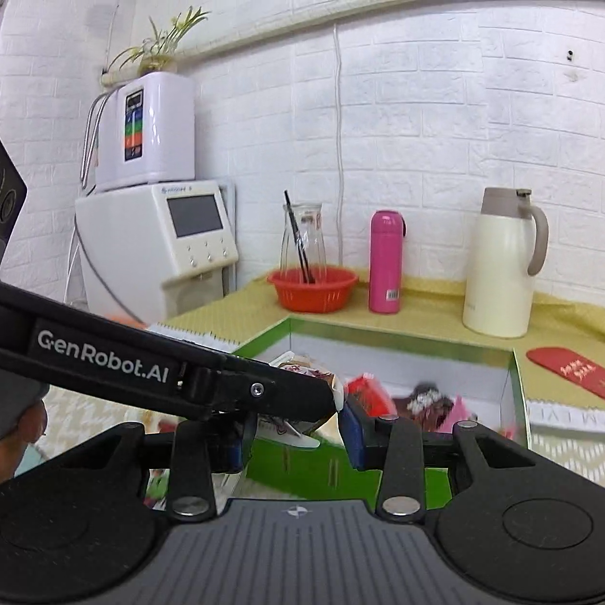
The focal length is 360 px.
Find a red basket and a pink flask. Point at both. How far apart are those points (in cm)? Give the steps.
Red basket: pixel (325, 297), depth ≈ 66.5 cm
Pink flask: pixel (389, 229), depth ≈ 64.6 cm
Offset in the image plane ≈ 17.4 cm
Depth offset = 66.5 − 64.6 = 1.9 cm
Straight-line distance = √(offset in the image plane² + depth offset²) = √(17.4² + 1.9²) = 17.5 cm
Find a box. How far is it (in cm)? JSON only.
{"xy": [477, 373], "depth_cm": 36.0}
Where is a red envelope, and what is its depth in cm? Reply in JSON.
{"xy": [568, 364], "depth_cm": 42.4}
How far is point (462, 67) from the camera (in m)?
0.543
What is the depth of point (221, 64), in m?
0.793
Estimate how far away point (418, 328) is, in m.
0.612
